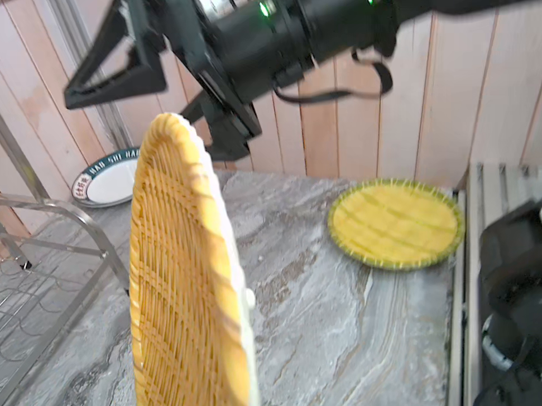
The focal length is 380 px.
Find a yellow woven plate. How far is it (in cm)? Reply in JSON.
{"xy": [393, 219], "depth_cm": 55.1}
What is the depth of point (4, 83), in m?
0.671
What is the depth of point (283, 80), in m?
0.241
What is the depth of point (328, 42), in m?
0.229
